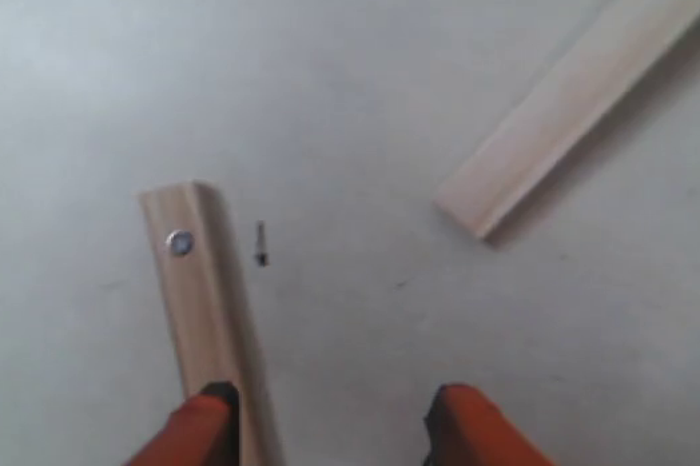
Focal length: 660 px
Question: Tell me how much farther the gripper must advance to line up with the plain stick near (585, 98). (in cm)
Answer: 7 cm

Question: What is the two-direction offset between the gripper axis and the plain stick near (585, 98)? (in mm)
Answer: 63 mm right / 51 mm up

